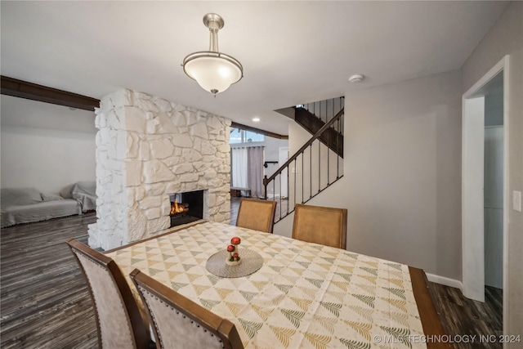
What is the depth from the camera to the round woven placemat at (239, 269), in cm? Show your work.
Opposite edges: (205, 267), (263, 261)
Actual size across the line of sight ~ 35.0 cm
Size in pixels = sqrt((263 - 205)**2 + (267 - 261)**2) = 58 px
Focal length ~ 200 px
Depth = focal length * actual size / size in pixels = 200 * 35.0 / 58 = 120.7 cm
